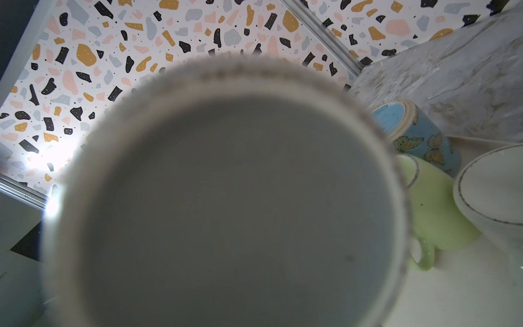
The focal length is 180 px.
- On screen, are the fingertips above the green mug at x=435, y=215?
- No.
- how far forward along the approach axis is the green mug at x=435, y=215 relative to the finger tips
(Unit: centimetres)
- Approximately 9 centimetres.
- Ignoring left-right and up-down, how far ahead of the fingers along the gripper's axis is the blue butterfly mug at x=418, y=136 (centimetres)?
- Approximately 16 centimetres.
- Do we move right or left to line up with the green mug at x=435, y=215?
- Right.
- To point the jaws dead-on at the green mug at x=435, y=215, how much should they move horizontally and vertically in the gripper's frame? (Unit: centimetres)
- Right 19 centimetres and down 5 centimetres.
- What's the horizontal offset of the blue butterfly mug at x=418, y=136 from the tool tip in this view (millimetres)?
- Right 204 millimetres.
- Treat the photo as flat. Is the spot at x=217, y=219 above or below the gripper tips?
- Above.
